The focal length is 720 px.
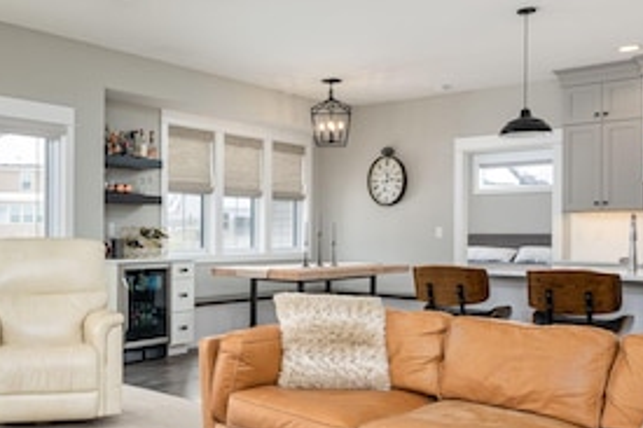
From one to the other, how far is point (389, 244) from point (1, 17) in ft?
16.4

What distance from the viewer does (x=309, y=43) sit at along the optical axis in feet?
19.7

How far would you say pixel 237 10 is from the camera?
16.6 ft

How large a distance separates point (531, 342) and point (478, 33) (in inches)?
134

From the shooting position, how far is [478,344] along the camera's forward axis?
3.21m

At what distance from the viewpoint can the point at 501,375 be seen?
310cm

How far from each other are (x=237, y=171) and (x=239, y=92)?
2.83ft

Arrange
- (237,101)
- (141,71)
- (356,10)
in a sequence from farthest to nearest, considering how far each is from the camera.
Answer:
(237,101)
(141,71)
(356,10)

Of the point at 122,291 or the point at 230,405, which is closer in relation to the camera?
the point at 230,405

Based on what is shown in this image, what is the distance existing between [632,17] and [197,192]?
13.0 ft

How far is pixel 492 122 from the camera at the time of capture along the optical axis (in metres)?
7.93

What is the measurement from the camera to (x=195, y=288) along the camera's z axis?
6922 millimetres

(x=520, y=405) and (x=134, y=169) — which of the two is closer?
(x=520, y=405)

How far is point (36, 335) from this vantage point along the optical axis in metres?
4.05

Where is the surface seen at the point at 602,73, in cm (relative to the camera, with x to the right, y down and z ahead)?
(243, -125, 713)

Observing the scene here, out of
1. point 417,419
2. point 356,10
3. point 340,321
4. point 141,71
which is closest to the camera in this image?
point 417,419

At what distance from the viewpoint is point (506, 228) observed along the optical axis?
25.9 ft

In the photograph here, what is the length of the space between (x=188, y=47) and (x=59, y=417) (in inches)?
134

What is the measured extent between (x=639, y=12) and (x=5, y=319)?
15.5ft

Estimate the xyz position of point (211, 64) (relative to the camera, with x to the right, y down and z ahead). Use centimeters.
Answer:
(-104, -138, 661)

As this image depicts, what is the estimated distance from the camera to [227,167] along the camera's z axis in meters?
7.62

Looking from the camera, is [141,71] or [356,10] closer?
[356,10]

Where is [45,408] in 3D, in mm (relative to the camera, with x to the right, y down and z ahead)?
(-1505, 1063, 3701)
